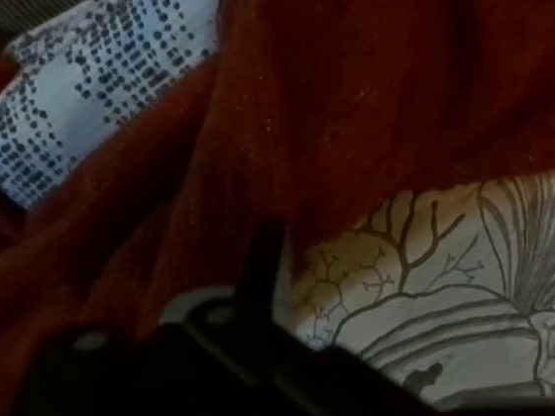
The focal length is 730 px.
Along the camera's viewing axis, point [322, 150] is 15.8 inches out.
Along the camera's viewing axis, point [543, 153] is 14.5 inches out.
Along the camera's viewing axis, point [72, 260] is 19.0 inches out.
